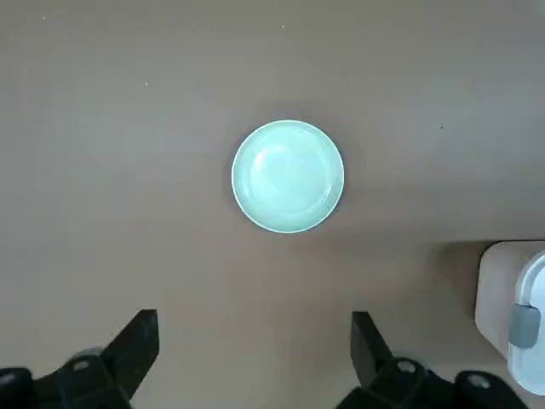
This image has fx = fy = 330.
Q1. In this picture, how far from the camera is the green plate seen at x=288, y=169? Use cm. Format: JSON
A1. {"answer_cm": 59.9}

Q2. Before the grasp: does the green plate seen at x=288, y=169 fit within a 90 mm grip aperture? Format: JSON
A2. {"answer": false}

